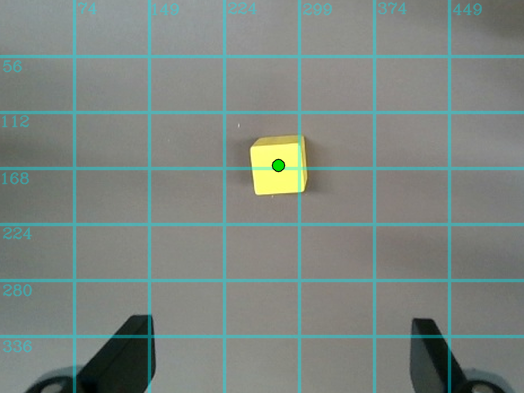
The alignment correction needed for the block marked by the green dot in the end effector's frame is 2.3 centimeters left and 3.4 centimeters up.
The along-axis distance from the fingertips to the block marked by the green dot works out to 26.6 centimeters.
